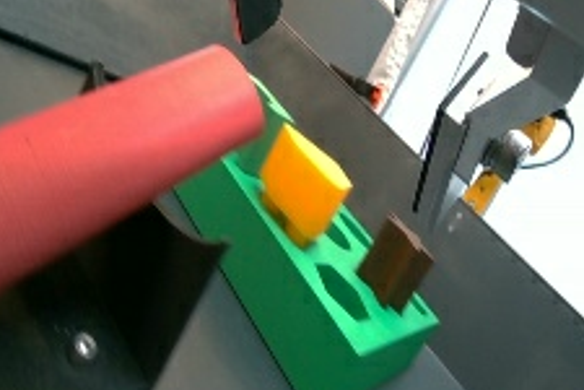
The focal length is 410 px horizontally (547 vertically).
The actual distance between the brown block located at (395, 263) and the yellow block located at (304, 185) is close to 10.5 cm.
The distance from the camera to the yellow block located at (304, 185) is 31.5 cm.
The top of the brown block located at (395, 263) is 9.9 cm above the table.
